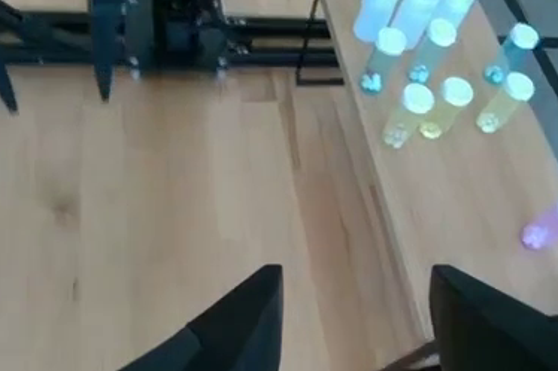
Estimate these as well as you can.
Q: Splitting the image down the middle and listing items per half, on which half's list, right or left, does the yellow bottle near [457, 90] not appear?
(A) right
(B) left
A: B
Q: Would a gripper entering from the left border of the photo reach the yellow bottle near [457, 90] sooner than one entering from the right border?
(A) no
(B) yes
A: A
